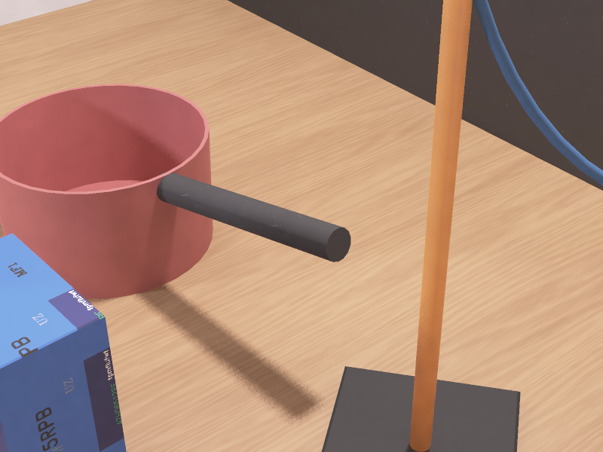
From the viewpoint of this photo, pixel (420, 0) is 0.953 m away.
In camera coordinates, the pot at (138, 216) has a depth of 0.709 m.
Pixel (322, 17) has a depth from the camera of 1.084 m.
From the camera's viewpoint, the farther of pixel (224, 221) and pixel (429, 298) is pixel (224, 221).
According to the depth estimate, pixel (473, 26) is 0.910 m from the camera.
